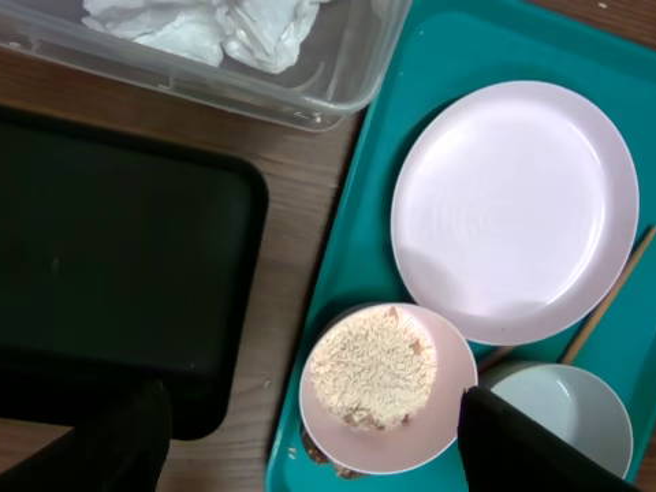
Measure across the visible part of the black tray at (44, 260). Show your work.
Actual span ≈ 20.3 cm
Opposite edges: (39, 419), (75, 125)
Apparent span = √((75 - 39)² + (419 - 125)²) = 296 px
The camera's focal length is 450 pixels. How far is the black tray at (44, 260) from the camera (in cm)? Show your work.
Distance from the camera = focal length · actual span / apparent span = 450 · 20.3 / 296 = 30.9 cm
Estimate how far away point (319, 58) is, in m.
0.292
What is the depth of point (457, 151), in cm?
31.5
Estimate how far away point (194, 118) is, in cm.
29.5
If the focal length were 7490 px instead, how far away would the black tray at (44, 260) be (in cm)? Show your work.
Distance from the camera = focal length · actual span / apparent span = 7490 · 20.3 / 296 = 513.7 cm
